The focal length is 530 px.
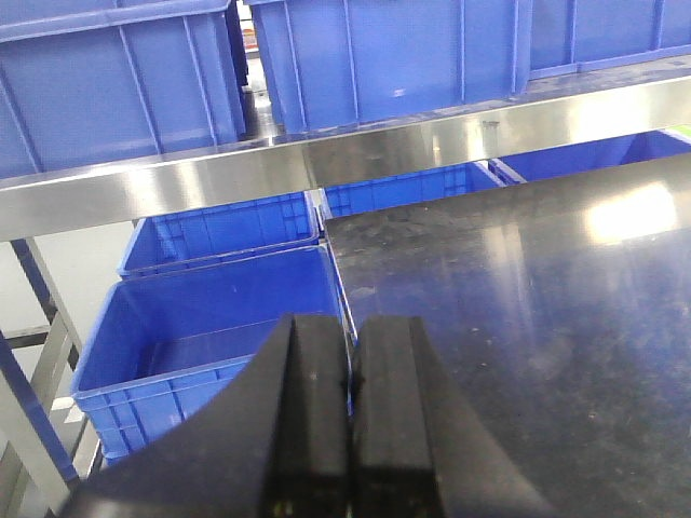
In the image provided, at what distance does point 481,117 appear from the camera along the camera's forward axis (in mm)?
604

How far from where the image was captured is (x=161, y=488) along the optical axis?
6.0cm

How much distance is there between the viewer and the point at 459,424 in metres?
0.08

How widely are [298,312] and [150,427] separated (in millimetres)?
434

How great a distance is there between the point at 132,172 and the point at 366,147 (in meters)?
0.26

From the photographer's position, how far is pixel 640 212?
0.56 meters

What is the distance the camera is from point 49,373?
1.36 metres

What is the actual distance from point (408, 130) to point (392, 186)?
80.6cm

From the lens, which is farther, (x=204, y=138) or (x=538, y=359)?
(x=204, y=138)

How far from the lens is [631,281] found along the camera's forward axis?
0.46 meters

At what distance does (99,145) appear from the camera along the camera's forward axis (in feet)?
2.01

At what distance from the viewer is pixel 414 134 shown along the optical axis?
0.60 m

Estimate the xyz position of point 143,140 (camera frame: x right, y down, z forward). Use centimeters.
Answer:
(-21.8, -10.9, 61.5)

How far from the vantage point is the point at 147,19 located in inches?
21.70

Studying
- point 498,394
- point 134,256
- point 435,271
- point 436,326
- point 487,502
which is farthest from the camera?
point 134,256

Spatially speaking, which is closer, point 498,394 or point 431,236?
point 498,394

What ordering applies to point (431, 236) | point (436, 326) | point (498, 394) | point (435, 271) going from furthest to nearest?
point (431, 236)
point (435, 271)
point (436, 326)
point (498, 394)

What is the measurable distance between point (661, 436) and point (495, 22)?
0.49 m

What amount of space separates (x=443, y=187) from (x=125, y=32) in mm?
1020

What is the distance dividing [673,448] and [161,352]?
101.1 cm

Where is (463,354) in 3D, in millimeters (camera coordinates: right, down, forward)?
(99, 90, 404)

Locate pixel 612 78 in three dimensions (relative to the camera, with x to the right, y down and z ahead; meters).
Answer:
(0.350, -0.197, 0.675)

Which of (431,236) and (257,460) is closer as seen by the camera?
(257,460)
